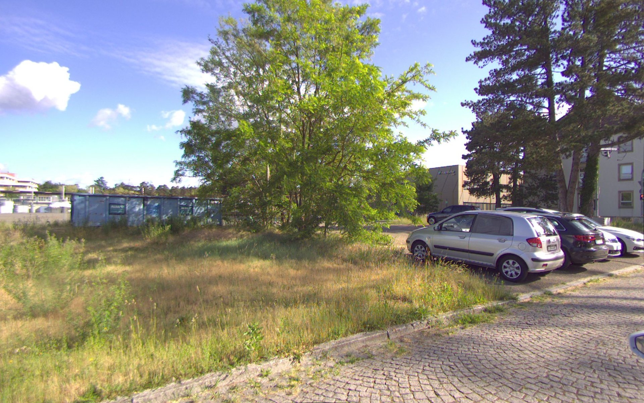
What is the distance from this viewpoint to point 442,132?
11.3 m

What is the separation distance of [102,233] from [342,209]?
412 inches

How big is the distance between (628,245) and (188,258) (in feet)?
48.0

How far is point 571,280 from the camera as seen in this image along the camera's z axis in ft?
24.8

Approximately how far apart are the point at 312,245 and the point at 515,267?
210 inches

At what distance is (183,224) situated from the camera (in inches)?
558

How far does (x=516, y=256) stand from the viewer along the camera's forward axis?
7.21 meters

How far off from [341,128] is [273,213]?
21.5ft

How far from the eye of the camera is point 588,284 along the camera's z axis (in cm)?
717

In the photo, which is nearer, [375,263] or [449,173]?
[375,263]

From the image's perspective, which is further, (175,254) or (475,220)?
(175,254)

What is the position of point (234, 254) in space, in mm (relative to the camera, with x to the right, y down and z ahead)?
(-2439, 1297, 8934)

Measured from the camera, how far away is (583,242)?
840 cm

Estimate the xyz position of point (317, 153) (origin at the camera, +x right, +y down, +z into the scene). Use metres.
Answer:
(-0.22, -1.46, 9.89)

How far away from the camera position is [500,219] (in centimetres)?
759

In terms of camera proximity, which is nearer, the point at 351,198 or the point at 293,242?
the point at 351,198

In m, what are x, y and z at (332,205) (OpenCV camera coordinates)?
(0.22, 0.05, 9.22)

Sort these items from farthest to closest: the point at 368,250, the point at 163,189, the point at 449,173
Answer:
the point at 449,173, the point at 163,189, the point at 368,250

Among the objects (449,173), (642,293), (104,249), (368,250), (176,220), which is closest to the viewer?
(642,293)

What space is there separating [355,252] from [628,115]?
20.6m

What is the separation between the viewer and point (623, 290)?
6.51 metres

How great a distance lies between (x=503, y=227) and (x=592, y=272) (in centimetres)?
320

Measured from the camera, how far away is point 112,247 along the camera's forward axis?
1022 centimetres
